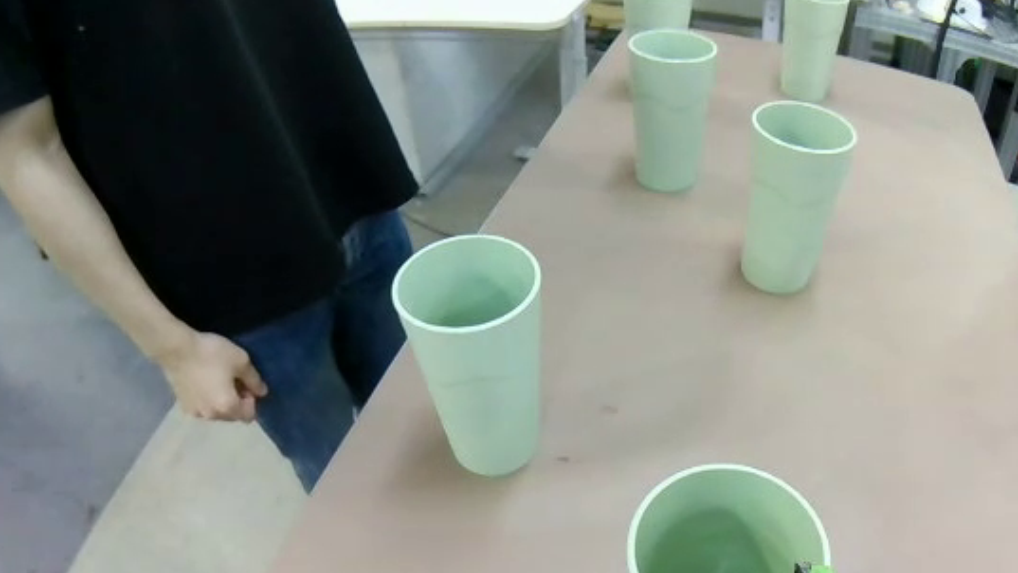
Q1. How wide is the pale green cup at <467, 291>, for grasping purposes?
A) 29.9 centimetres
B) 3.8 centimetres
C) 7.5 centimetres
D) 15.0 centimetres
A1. C

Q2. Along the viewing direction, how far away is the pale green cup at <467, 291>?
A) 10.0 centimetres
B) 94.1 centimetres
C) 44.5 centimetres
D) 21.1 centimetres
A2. C

